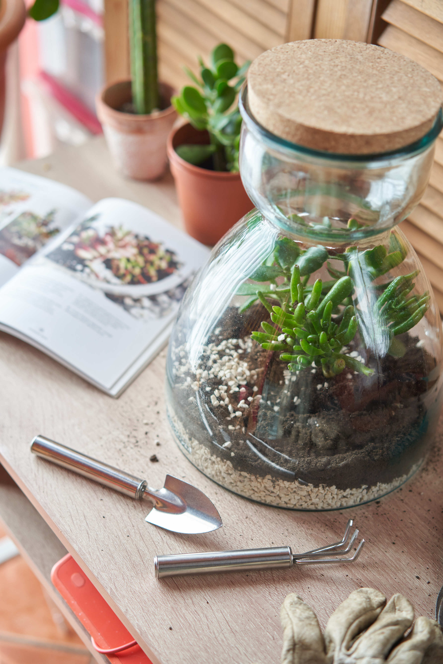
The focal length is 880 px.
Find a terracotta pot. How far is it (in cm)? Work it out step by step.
Pixel: (206, 190)
Opposite edges: (176, 128), (224, 233)
Size in the image = sqrt((224 - 176)**2 + (233 - 128)**2) = 115 px
Actual size ~ 11.1 cm
Distance = focal length * actual size / size in the image = 880 * 11.1 / 115 = 84.9 cm
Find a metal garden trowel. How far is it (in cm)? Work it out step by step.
Pixel: (163, 500)
Opposite edges: (32, 442), (222, 524)
Size in the image = sqrt((222 - 32)**2 + (524 - 442)**2) = 207 px
Actual size ~ 15.7 cm
Distance = focal length * actual size / size in the image = 880 * 15.7 / 207 = 66.7 cm
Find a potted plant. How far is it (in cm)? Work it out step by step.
Pixel: (209, 149)
Opposite edges: (205, 243), (219, 44)
Size in the image = sqrt((219 - 205)**2 + (243 - 44)**2) = 199 px
Actual size ~ 18.9 cm
Distance = focal length * actual size / size in the image = 880 * 18.9 / 199 = 83.6 cm
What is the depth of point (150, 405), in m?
0.74
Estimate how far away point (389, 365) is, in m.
0.63
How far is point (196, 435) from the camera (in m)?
0.68
